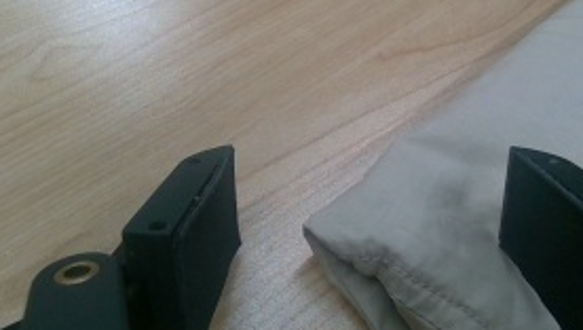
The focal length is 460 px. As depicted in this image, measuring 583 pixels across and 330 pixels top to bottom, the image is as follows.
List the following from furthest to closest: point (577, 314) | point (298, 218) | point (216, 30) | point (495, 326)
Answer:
point (216, 30) → point (298, 218) → point (495, 326) → point (577, 314)

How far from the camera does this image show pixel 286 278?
0.11m

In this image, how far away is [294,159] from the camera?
0.12m

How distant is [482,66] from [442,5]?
1.23 inches

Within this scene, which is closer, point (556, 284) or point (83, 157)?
point (556, 284)

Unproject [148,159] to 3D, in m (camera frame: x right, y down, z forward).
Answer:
(-0.037, -0.001, 0.123)

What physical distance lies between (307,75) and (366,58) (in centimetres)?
2.1

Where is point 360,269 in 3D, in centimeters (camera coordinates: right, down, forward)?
(1.5, 2.2, 9.7)

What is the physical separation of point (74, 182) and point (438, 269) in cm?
8.9

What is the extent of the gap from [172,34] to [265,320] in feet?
0.31

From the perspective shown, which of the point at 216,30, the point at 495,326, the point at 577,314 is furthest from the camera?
the point at 216,30

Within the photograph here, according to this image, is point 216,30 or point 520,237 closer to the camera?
point 520,237

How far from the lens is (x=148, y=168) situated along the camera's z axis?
122 mm

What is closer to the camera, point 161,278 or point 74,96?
point 161,278

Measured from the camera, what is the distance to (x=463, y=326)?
90 millimetres

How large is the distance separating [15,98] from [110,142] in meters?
0.03

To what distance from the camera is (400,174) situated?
4.25 inches

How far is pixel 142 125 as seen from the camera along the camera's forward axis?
129mm

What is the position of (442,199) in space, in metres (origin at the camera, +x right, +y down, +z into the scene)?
(0.035, 0.008, 0.105)

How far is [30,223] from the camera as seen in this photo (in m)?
0.11

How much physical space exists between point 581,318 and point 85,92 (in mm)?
130

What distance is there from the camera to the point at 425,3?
162mm

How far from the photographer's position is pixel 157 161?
12.3 centimetres
